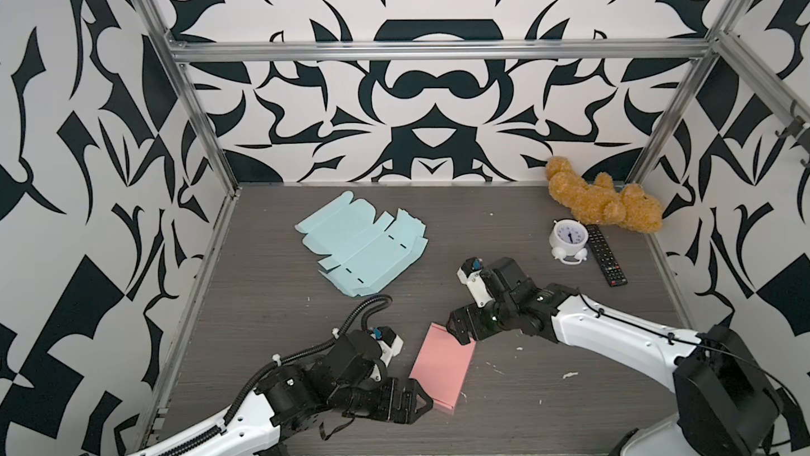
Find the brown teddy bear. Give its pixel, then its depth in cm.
(599, 200), 108.8 cm
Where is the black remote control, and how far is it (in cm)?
(615, 276), 103.8 cm
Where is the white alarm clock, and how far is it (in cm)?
(569, 237), 109.0 cm
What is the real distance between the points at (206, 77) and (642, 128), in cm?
113.9
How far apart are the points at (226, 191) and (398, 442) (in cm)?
87.5
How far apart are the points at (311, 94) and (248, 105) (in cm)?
16.5
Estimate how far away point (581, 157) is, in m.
1.21
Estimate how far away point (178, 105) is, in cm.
102.6
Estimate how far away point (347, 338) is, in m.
0.59
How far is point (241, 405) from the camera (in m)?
0.52
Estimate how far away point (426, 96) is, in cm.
106.6
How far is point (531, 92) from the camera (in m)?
1.07
